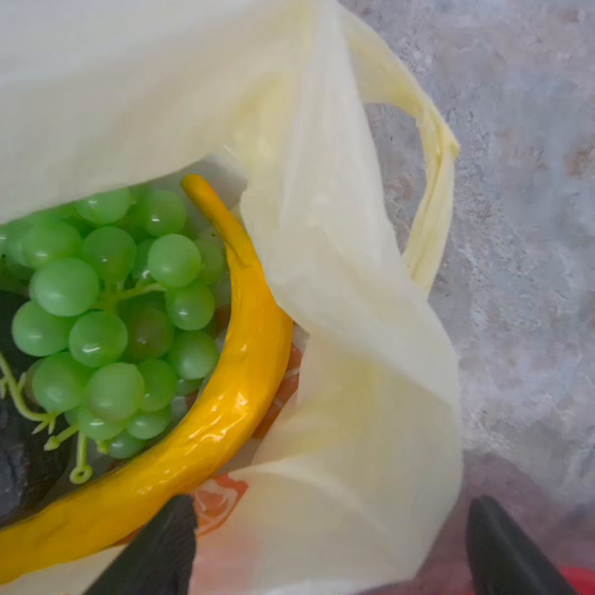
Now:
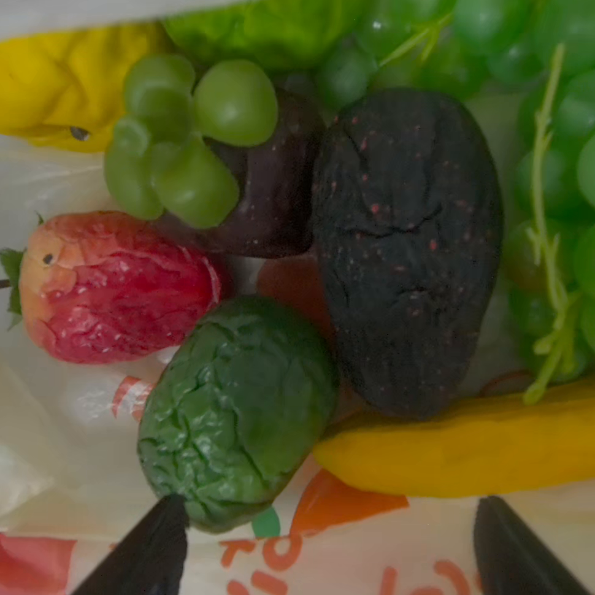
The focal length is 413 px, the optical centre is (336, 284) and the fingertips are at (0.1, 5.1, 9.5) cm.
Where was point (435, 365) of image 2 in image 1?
out of view
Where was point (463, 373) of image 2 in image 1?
[21, 475]
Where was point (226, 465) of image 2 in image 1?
out of view
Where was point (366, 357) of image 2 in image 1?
out of view
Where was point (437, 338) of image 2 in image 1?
out of view
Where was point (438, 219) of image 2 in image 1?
out of view
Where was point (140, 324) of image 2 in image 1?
out of view
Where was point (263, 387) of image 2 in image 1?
out of view
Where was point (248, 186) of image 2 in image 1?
out of view
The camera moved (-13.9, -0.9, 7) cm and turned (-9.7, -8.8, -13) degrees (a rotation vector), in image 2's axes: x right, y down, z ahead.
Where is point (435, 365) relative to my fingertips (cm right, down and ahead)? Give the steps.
Same point in image 1: out of view, so can't triangulate
Estimated depth ≈ 11.0 cm
Right of the camera ≈ 2.7 cm
Down from the camera ≈ 2.0 cm
Offset = (right, down, depth) - fingertips = (2.7, 2.0, 11.0) - (0.1, 5.1, 9.5) = (2.6, -3.1, 1.5) cm
Between the fingers? no
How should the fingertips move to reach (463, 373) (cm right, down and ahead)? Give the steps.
Same point in image 1: (21, 475)
Lens distortion: small
With the camera's turn undone = (21, 475) rotated by (9.7, 8.8, 13) degrees = (100, 325)
Shift in x = 100 - 463 = -363 px
Pixels from centre = 100 - 336 = -236 px
Depth = (focal length * move right - pixels from centre * move ahead) / shift = (413 * (-13.9) - (-236) * 7) / (-363) = (-5740.7 - (-1652)) / (-363) = -4088.7 / (-363) = 11.3 cm
Right of the camera = (x - centre x) * depth / focal length = (463 - 336) * 11.3 / 413 = 3.5 cm
Down from the camera = (y - centre y) * depth / focal length = (373 - 284) * 11.3 / 413 = 2.4 cm
Offset = (right, down, depth) - fingertips = (3.5, 2.4, 11.3) - (0.1, 5.1, 9.5) = (3.4, -2.7, 1.8) cm
Between the fingers? no
